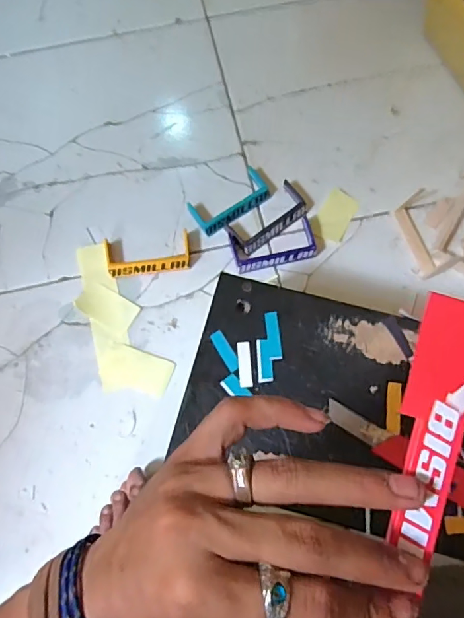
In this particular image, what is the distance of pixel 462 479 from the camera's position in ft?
1.448

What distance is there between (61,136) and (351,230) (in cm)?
43.2

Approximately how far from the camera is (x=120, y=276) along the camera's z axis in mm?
645

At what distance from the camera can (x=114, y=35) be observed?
76.8 cm

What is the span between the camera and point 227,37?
769mm

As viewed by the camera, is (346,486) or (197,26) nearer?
(346,486)

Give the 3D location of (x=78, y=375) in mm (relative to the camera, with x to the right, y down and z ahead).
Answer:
(-188, 82, 612)

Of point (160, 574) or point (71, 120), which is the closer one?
point (160, 574)

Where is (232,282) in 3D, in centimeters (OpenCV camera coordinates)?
(0.0, -2.7, 50.2)

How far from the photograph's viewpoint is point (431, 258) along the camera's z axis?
63.8 cm

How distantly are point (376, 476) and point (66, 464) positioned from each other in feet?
1.522

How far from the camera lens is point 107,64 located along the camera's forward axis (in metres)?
0.747

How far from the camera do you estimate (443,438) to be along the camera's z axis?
21.0cm

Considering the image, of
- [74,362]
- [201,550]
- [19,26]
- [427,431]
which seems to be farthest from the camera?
[19,26]

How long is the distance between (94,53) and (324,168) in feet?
1.297

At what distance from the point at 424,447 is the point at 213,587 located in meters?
0.102

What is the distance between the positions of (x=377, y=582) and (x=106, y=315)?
0.501 m

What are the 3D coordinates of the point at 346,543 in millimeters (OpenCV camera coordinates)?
(43, 89, 188)

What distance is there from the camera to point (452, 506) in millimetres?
439

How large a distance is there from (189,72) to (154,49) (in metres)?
0.067

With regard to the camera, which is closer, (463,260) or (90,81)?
(463,260)

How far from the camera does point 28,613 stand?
0.775 feet

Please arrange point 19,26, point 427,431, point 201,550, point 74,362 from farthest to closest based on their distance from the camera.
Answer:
point 19,26 > point 74,362 > point 427,431 > point 201,550
